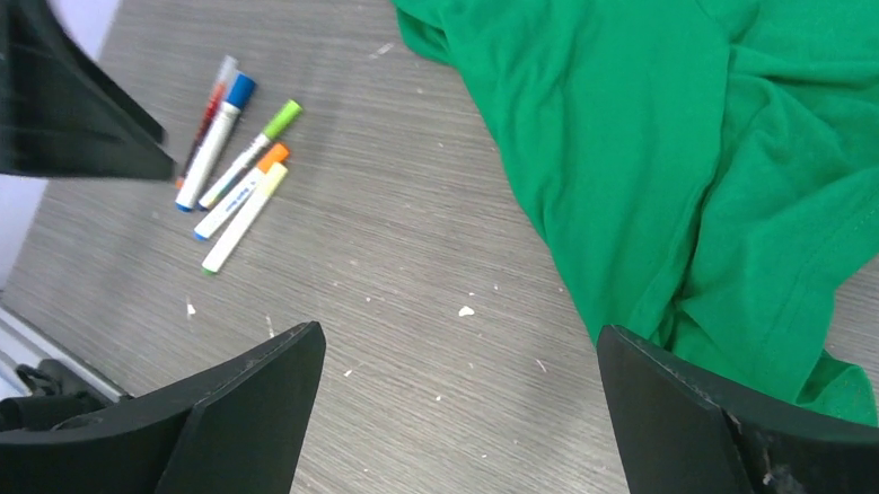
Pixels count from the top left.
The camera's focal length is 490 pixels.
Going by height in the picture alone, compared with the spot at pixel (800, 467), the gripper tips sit higher.
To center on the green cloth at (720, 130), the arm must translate right.
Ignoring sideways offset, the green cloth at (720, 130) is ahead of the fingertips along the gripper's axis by 16.4 cm.
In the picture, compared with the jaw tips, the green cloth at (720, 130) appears higher.
